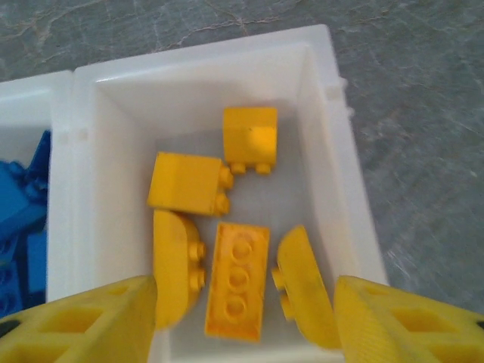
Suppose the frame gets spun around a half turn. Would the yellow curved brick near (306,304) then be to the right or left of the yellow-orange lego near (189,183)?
Left.
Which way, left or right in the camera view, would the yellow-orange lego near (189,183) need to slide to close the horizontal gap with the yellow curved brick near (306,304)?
Right.
